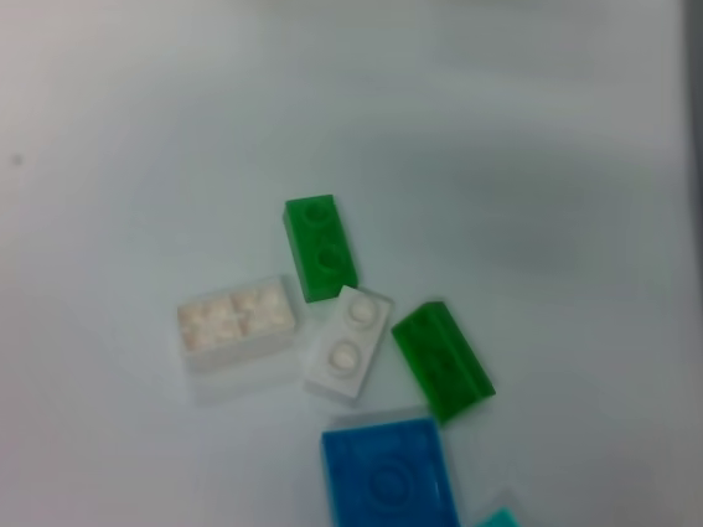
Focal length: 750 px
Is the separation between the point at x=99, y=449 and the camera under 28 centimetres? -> yes
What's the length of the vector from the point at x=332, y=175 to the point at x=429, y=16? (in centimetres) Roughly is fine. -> 8
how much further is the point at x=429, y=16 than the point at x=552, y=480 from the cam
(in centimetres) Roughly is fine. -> 7
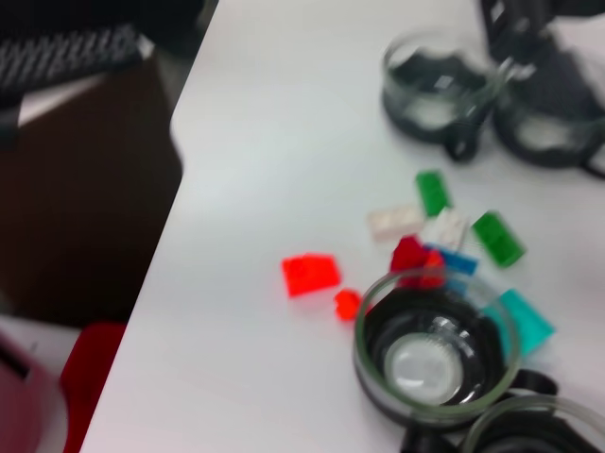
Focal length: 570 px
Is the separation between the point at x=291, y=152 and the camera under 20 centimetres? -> no
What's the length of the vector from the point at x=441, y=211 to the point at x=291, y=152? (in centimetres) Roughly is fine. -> 11
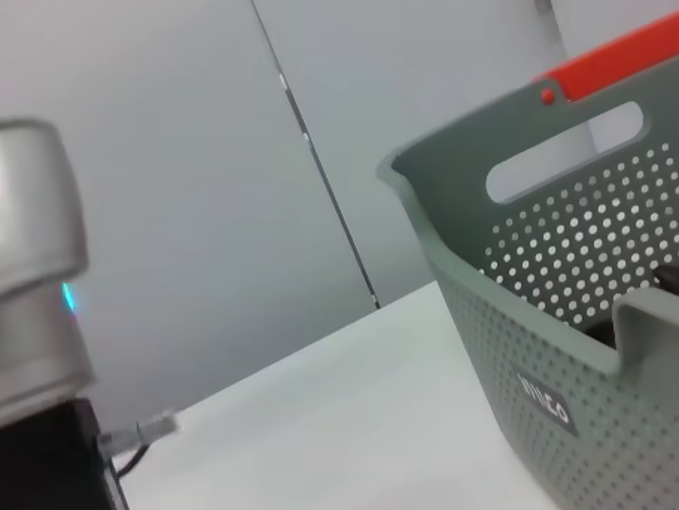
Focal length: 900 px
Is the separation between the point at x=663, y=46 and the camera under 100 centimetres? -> yes
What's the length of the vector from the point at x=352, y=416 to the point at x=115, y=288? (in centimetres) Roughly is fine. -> 32
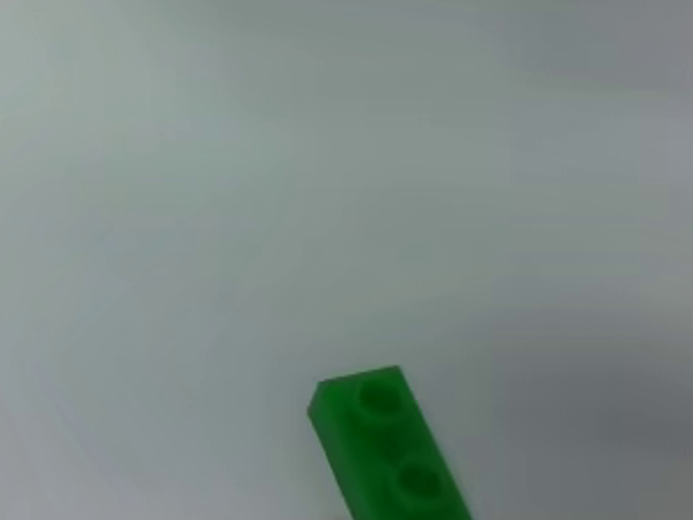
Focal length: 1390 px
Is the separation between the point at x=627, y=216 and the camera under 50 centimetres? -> yes
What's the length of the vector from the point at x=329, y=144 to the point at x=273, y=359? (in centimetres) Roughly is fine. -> 5
